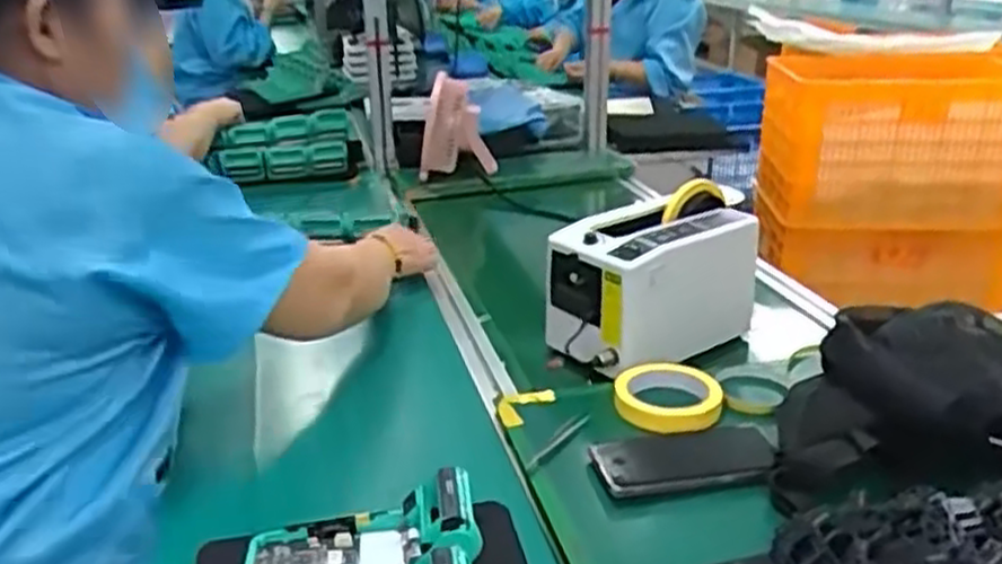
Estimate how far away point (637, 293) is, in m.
0.92
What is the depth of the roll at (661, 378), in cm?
84.3
